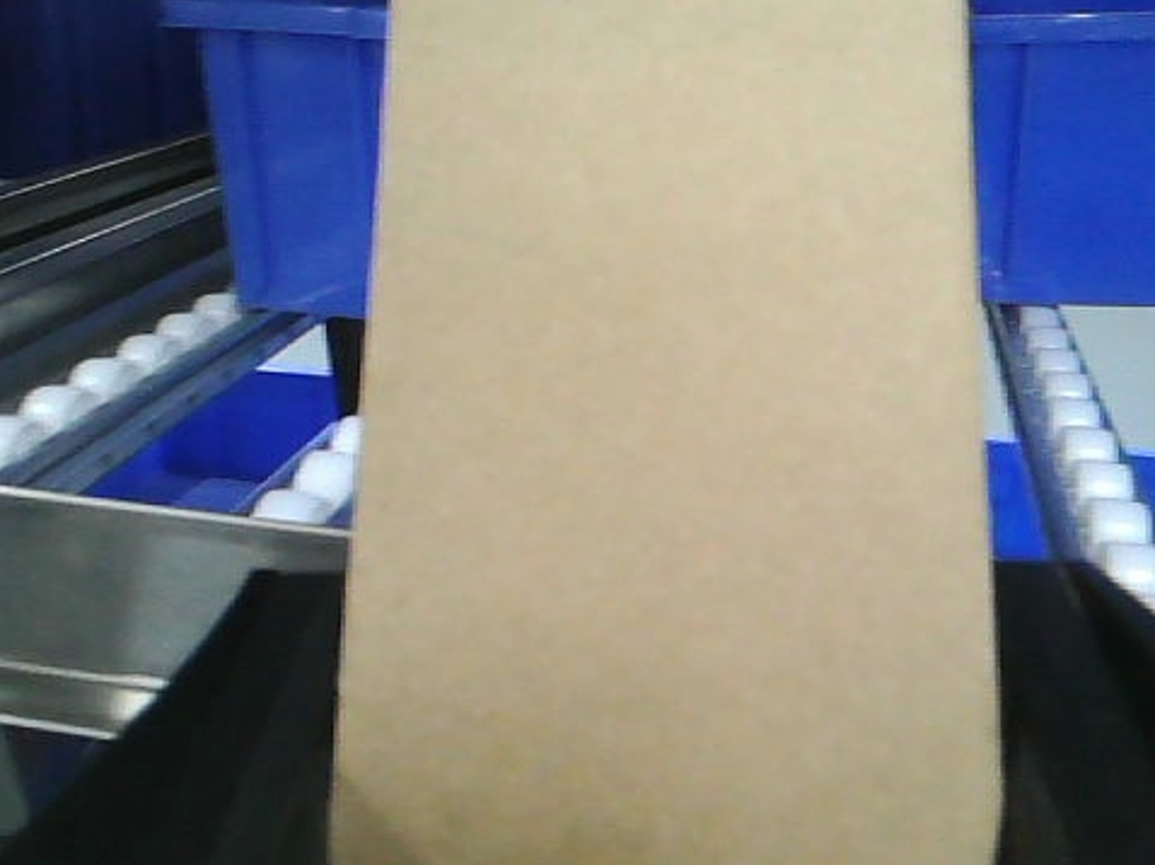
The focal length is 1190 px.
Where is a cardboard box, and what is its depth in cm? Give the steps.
Position in the image: (668, 385)
Edges: (366, 357), (982, 357)
Span in the image = 982 − 366 = 616 px
Real span ≈ 4.6 cm
Distance from the camera = focal length × real span / span in the image = 1190 × 4.6 / 616 = 8.9 cm
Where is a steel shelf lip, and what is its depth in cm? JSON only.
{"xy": [78, 588], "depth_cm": 44.1}
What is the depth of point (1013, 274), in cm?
72.0
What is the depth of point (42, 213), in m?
0.737
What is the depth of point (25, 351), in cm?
63.3
